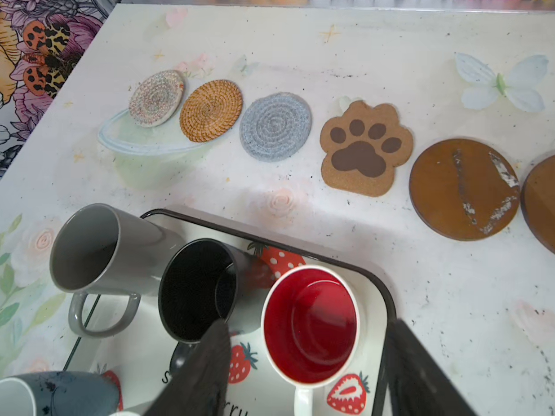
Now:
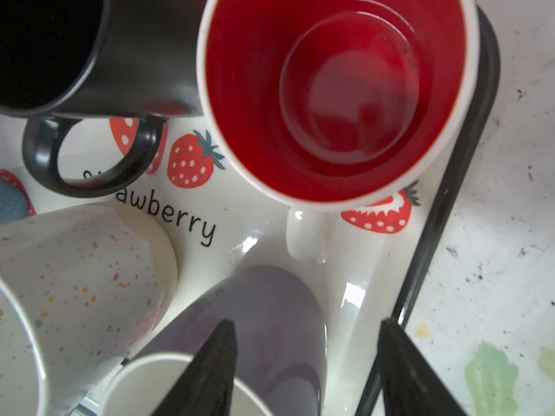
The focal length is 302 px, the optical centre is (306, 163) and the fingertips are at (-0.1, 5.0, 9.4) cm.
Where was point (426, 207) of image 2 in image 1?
[373, 394]
